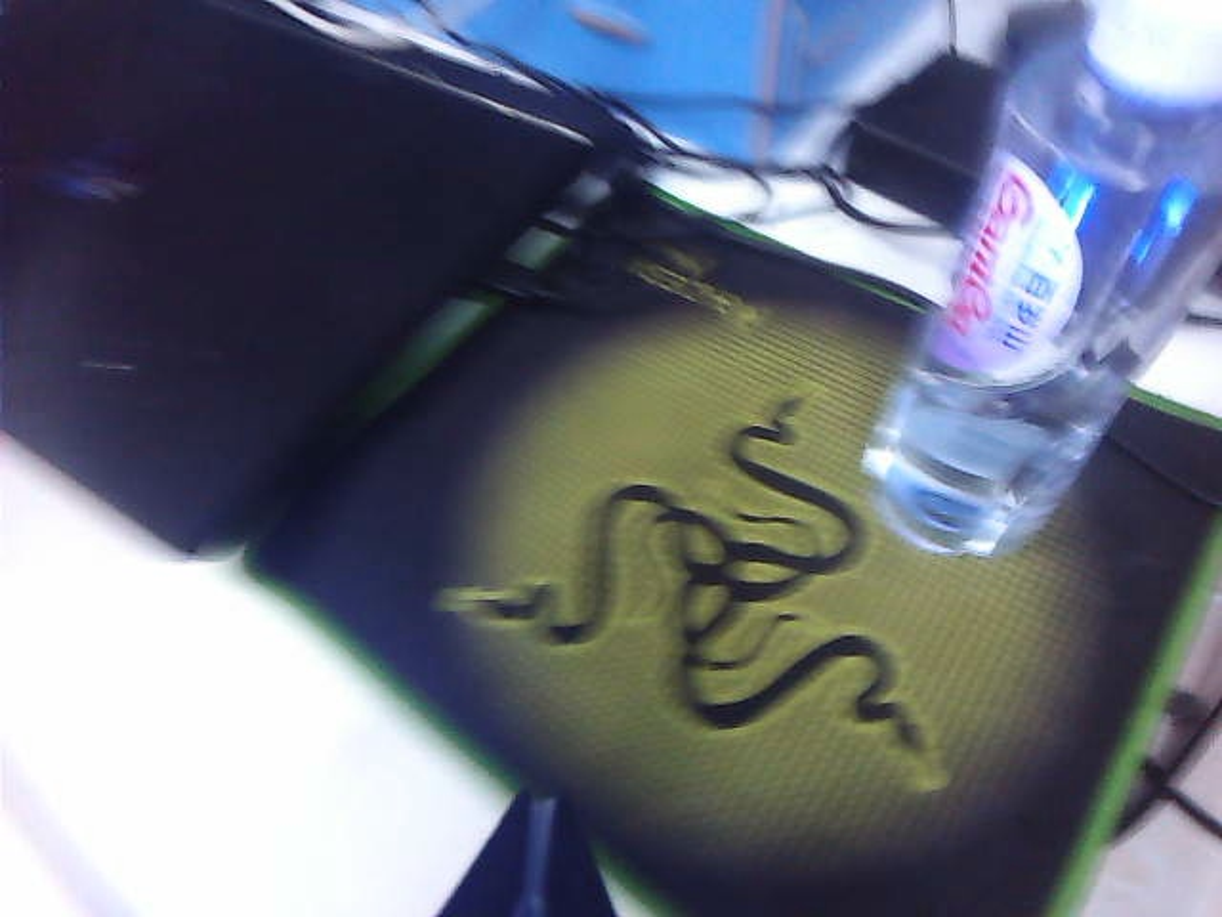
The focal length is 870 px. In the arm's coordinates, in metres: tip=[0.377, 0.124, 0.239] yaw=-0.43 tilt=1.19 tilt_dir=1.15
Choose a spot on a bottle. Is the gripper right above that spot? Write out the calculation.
Bottle: at (1012, 325)
Where the gripper would land: below the image
Error right in the image ≈ 0.098 m
Error up in the image ≈ 0.123 m
Image right, in the arm's axes = (cos(yaw), sin(yaw)) = (cos(-0.43), sin(-0.43)) = (0.909, -0.417)
Image up, in the arm's axes = (-sin(yaw), cos(yaw)) = (0.417, 0.909)
Move = error right × image right + error up × image up = 0.098 × (0.909, -0.417) + 0.123 × (0.417, 0.909) = (0.140, 0.071) m
Goal = tip + move = (0.377, 0.124) + (0.140, 0.071) = (0.517, 0.195) m
Length of the move = √(0.140² + 0.071²) = 0.157 m
Lined up (within 0.02 m)? 0.157 ≥ 0.02, so no
